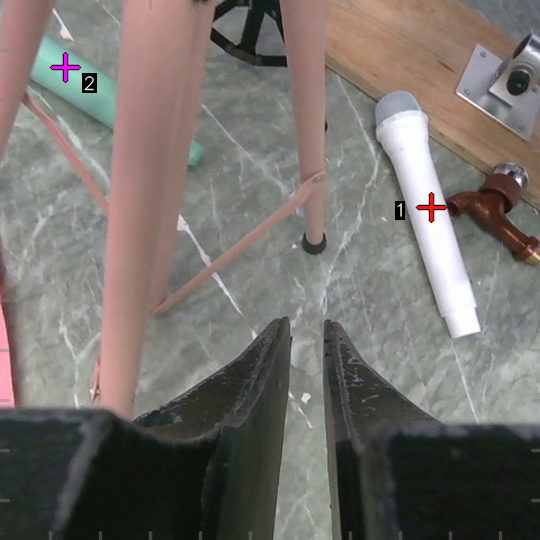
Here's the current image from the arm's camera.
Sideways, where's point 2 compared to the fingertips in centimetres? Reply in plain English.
18.9 cm left, more or less.

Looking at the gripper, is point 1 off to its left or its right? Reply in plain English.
Right.

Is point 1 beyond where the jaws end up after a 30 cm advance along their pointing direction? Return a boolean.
false

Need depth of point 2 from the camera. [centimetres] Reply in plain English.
Roughly 35.5 cm.

